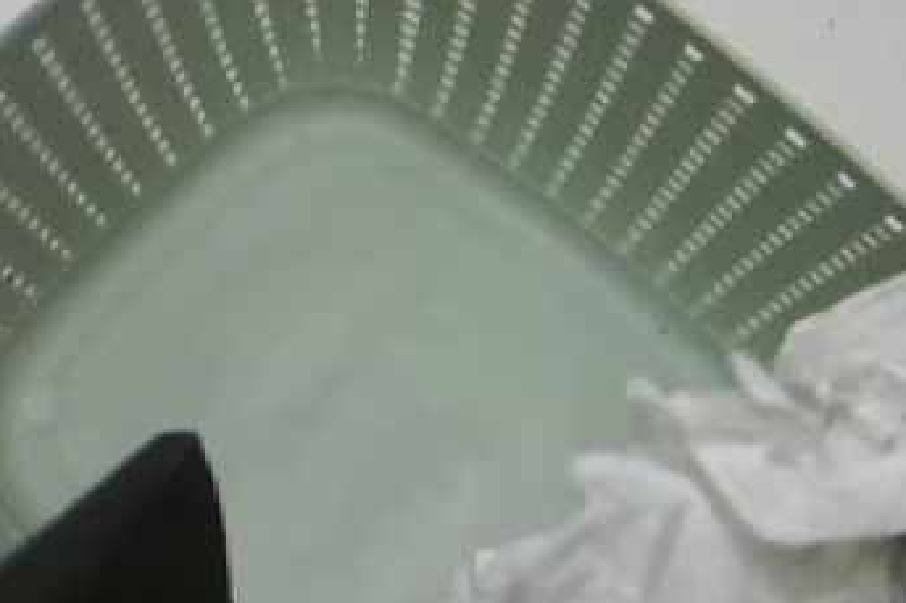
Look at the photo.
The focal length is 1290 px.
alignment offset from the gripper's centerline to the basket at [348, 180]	left: 4.8 centimetres, down: 3.0 centimetres
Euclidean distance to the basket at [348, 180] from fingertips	18.4 centimetres
